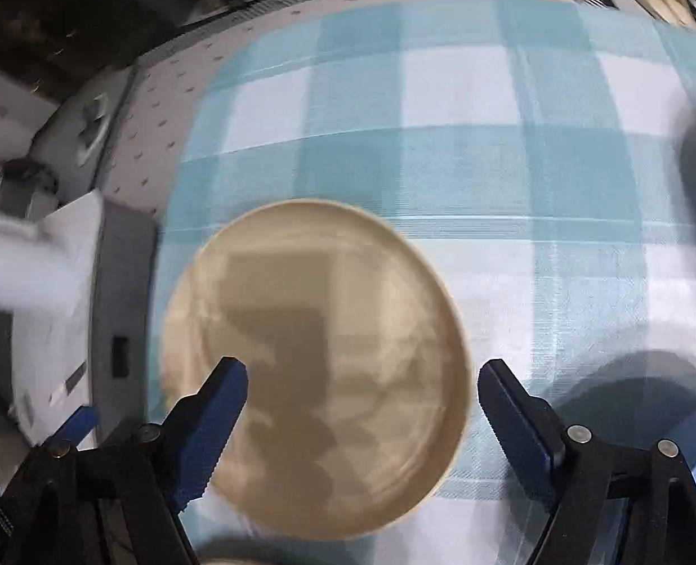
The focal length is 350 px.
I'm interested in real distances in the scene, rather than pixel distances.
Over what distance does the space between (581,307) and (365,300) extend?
0.120 meters

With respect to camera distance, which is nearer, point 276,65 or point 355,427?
point 355,427

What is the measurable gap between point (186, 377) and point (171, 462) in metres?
0.161

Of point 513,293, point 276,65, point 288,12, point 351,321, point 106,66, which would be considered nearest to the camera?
point 513,293

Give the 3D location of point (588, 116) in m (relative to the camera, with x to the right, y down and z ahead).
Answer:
(0.151, -0.105, 0.161)

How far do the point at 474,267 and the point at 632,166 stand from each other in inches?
4.90

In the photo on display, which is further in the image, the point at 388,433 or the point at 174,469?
the point at 388,433

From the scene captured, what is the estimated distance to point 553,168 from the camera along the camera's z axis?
0.167 meters

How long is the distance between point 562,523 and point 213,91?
1.186 ft

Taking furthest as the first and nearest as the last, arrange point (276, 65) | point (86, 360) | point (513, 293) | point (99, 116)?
point (99, 116), point (86, 360), point (276, 65), point (513, 293)

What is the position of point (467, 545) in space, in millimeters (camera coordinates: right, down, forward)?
(69, 157, 153)

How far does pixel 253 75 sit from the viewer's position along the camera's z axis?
257 millimetres

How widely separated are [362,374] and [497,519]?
0.120 meters

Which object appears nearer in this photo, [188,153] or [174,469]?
[174,469]

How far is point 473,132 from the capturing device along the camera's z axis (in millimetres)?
186

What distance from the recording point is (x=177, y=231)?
0.256 m

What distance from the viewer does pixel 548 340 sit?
15.8cm

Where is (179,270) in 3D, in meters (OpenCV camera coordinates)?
(-0.132, -0.009, 0.249)

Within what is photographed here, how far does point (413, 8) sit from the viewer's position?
21.4 cm

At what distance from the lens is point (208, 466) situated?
3.00 inches

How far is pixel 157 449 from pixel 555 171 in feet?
0.719

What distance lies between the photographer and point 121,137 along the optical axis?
1.080 m

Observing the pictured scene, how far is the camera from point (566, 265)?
15.9cm
